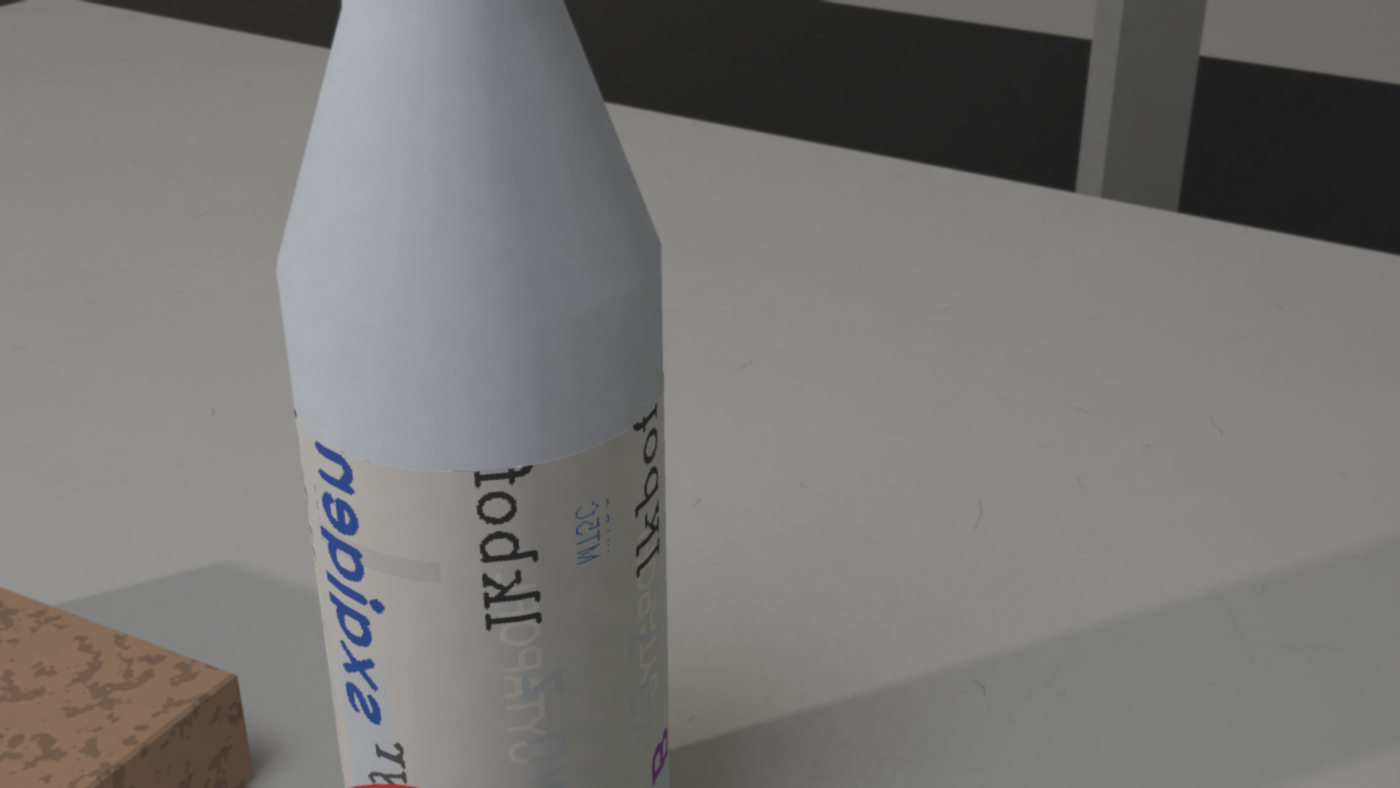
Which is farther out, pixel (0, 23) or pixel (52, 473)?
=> Pixel (0, 23).
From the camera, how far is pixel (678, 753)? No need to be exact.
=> 0.36 m.
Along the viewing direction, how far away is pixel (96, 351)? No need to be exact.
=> 0.54 m.
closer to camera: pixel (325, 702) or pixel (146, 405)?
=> Pixel (325, 702).
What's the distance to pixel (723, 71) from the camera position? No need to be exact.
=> 4.03 m.
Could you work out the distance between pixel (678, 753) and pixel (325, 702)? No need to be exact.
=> 0.08 m.
